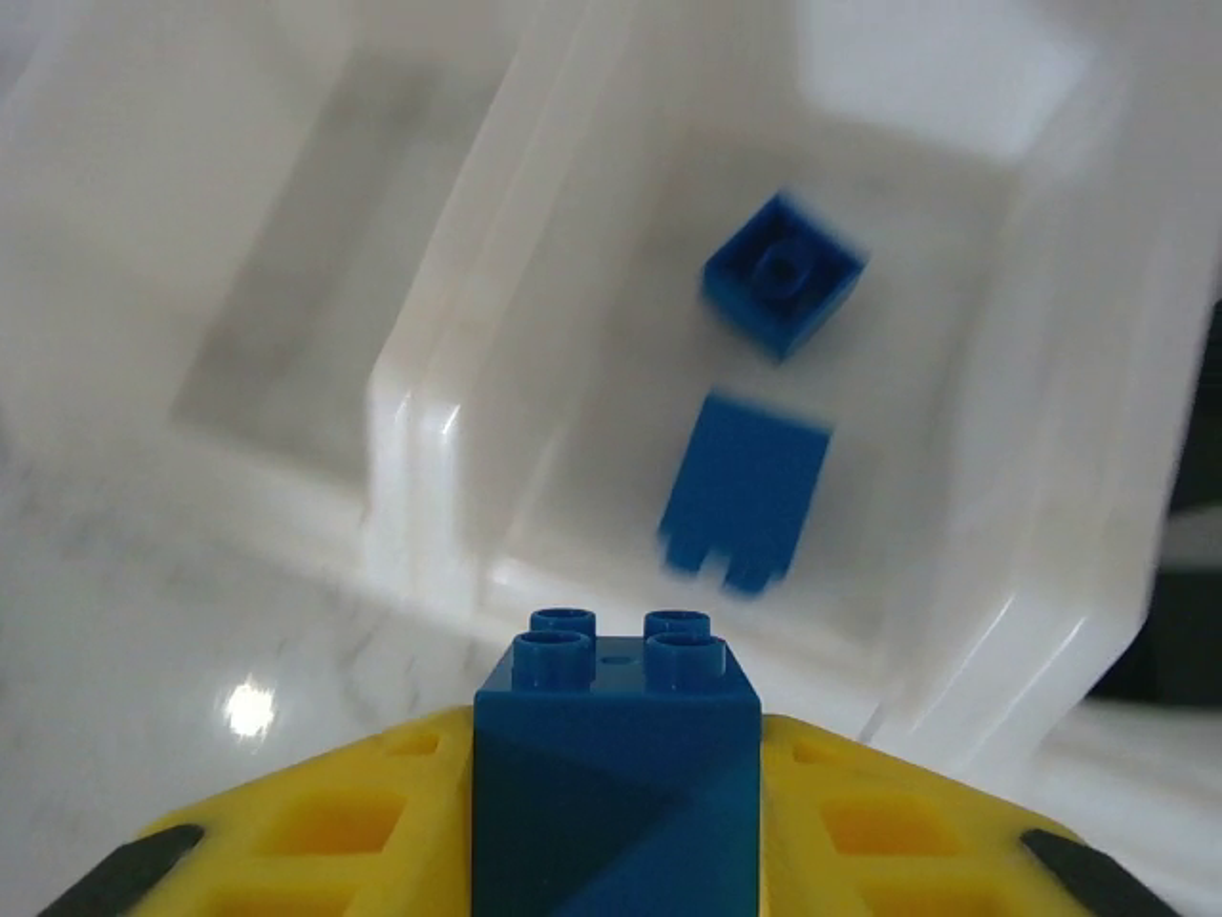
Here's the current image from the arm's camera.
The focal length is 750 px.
Give me the width of the blue brick at (753, 463), please.
Options: 3.1 cm | 4.7 cm | 7.1 cm

3.1 cm

The blue lego at (617, 744) and the blue brick at (753, 463): which one is nearer to the camera?
Options: the blue lego | the blue brick

the blue lego

